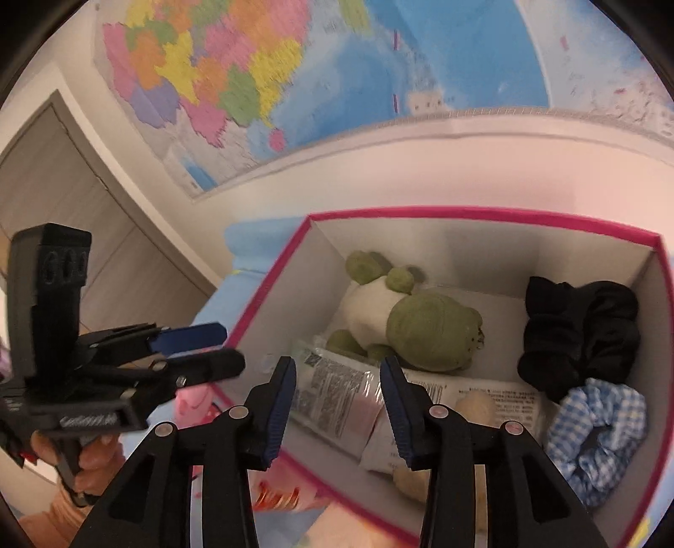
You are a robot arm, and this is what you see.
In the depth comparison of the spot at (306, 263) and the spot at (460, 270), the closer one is the spot at (460, 270).
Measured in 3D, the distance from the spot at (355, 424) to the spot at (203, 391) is 24.6cm.
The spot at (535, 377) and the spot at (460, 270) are 10.0cm apart.
